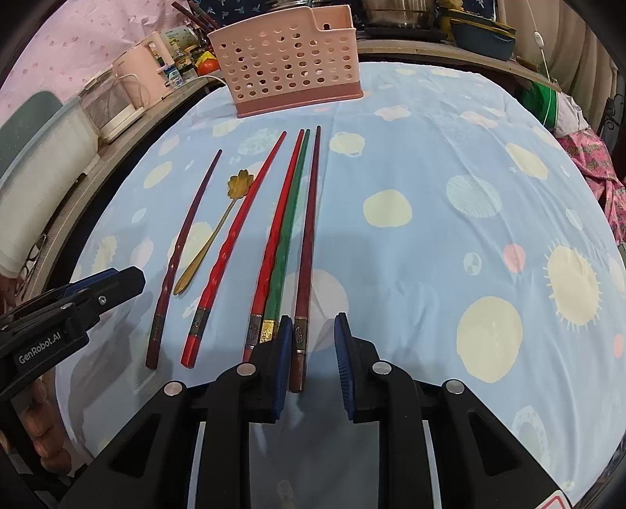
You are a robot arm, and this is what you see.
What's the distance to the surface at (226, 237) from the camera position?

17.5 cm

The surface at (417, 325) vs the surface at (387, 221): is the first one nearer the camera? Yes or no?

yes

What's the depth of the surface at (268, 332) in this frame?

12.6 cm

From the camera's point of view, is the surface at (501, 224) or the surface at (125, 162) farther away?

the surface at (125, 162)

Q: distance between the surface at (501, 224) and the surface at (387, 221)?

8.6 cm

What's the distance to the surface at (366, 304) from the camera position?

12.8 cm

